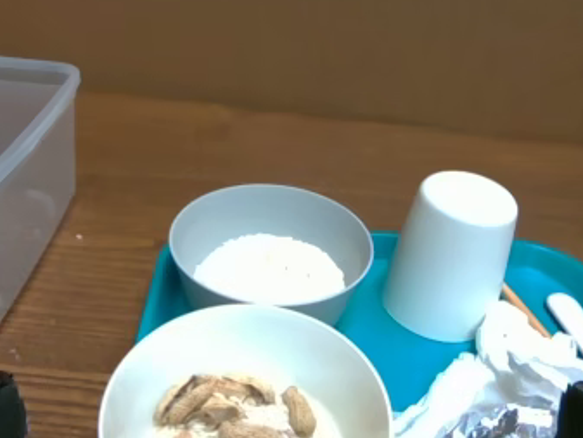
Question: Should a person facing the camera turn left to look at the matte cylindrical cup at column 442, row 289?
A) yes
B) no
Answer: A

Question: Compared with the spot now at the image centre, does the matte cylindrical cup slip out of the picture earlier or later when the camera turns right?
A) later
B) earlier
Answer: A

